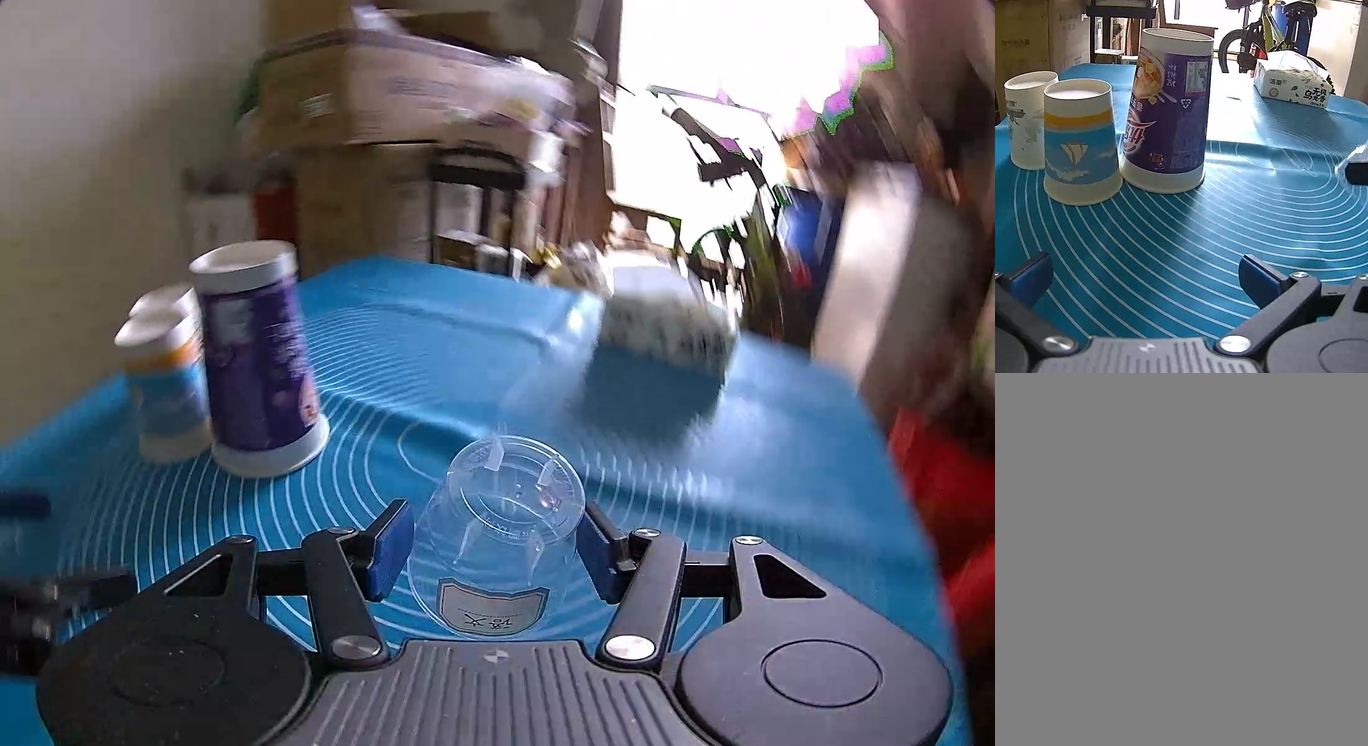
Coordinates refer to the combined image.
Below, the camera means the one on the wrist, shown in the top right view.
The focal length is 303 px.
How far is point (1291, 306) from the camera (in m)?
0.072
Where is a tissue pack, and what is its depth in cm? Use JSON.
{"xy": [1293, 80], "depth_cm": 44.3}
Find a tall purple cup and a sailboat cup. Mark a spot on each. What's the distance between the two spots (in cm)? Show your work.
Tall purple cup: at (1168, 111), depth ≈ 21.2 cm
Sailboat cup: at (1081, 141), depth ≈ 20.5 cm
Gap in the image plane ≈ 6.5 cm
Depth gap = 21.2 - 20.5 = 0.7 cm
Distance = √(gap in the image plane² + depth gap²) = √(6.5² + 0.7²) = 6.5 cm
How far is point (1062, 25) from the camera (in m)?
0.745
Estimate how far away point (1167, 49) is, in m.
0.190
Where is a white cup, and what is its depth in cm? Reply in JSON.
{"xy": [1026, 119], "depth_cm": 23.9}
